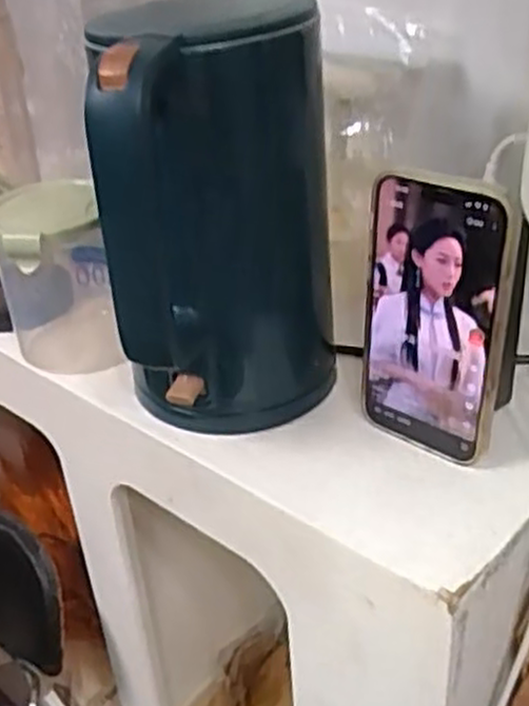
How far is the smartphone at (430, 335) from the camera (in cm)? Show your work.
Opposite edges: (447, 177), (428, 450)
Real span across the line of sight ≈ 15.1 cm
Span in pixels = √((447 - 428)² + (450 - 177)²) = 274 px
Focal length ≈ 810 px
Distance = focal length × real span / span in pixels = 810 × 15.1 / 274 = 44.6 cm
